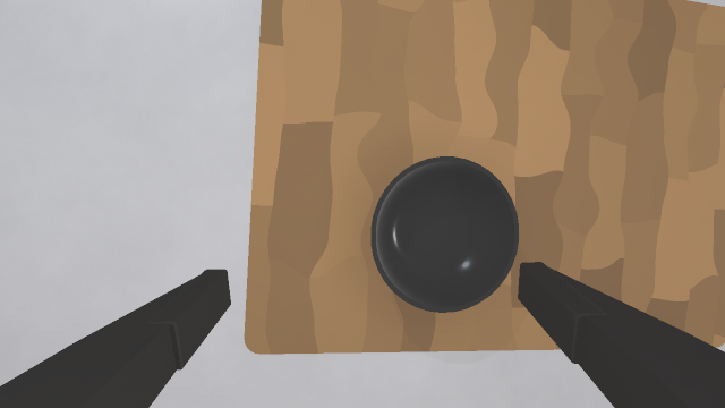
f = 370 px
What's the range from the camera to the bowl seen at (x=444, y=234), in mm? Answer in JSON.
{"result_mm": 243}
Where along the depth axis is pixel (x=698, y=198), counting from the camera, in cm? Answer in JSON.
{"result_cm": 28.0}
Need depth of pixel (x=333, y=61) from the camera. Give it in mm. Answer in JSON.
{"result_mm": 233}
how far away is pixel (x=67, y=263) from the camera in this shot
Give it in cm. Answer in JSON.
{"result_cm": 21.1}
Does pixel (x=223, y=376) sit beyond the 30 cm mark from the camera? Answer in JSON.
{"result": false}
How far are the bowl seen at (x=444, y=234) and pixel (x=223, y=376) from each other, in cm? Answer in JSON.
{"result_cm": 16.6}
